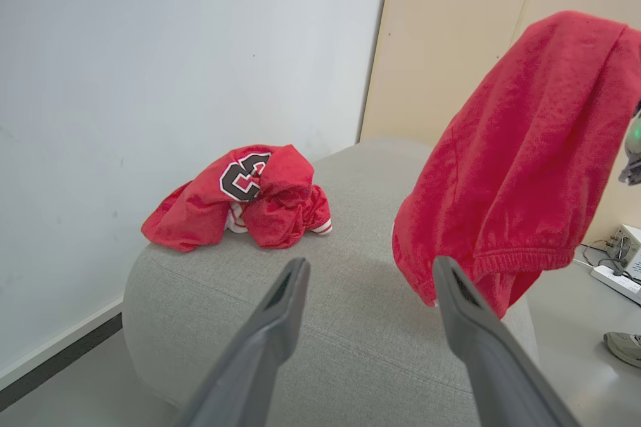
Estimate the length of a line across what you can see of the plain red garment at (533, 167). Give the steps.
Actual span ≈ 12.0 cm
Endpoints: (451, 120), (598, 204)
Span in the image = √((598 − 451)² + (204 − 120)²) = 169 px
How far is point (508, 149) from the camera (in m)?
0.217
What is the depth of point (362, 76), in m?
1.392
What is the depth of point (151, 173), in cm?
61.0
